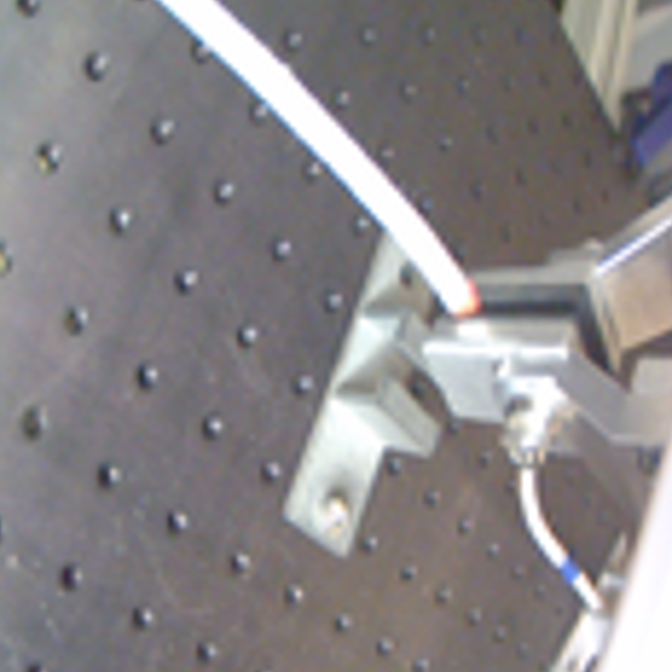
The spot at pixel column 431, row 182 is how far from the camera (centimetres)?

It's roughly 23.7 centimetres from the lens.

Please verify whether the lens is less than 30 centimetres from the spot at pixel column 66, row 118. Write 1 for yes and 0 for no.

1

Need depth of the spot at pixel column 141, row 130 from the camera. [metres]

The depth is 0.165 metres.

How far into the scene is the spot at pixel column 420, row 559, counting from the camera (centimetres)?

23.4 centimetres from the camera.

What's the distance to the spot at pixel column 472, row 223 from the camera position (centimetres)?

About 25.1 centimetres from the camera.

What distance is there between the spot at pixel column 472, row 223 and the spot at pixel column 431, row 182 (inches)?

1.0 inches or so.

